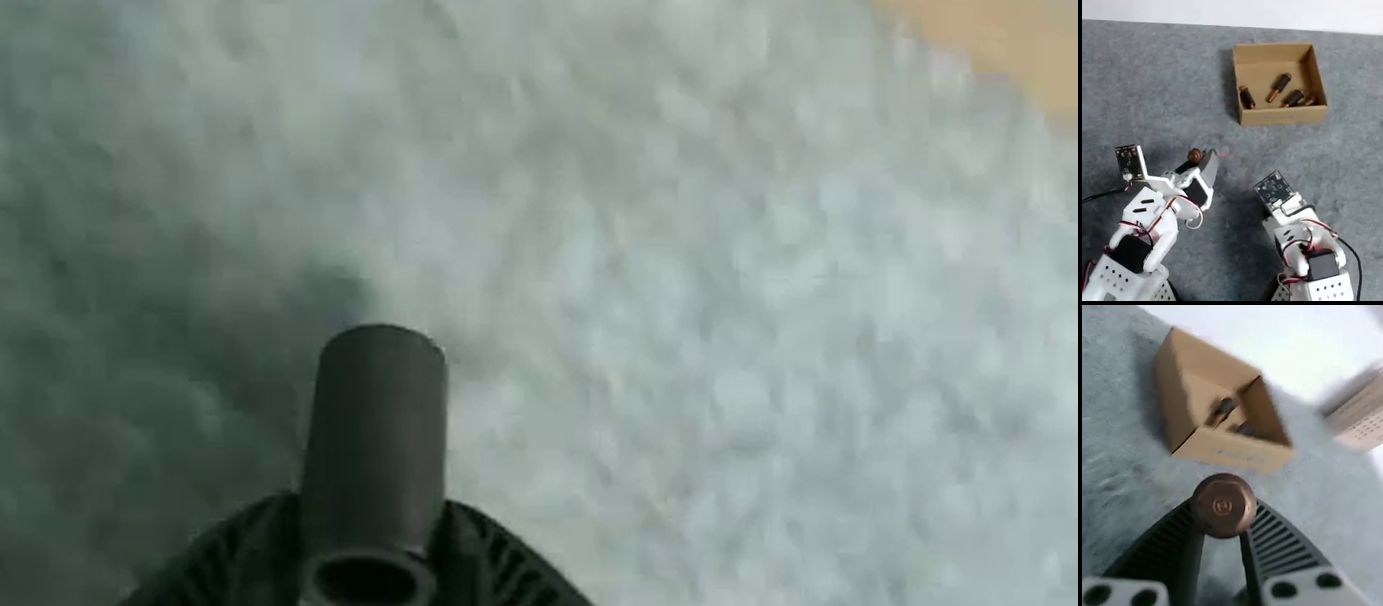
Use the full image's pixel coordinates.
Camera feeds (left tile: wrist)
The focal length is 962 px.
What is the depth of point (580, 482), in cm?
16.9
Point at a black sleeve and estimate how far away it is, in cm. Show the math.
Location: (372, 452)
Opposite edges: (303, 469), (444, 475)
Size in pixels = √((444 − 303)² + (475 − 469)²) = 141 px
True size ≈ 1.8 cm
Distance = focal length × true size / size in pixels = 962 × 1.8 / 141 = 12.3 cm
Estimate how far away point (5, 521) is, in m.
0.14
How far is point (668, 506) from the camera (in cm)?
17.3
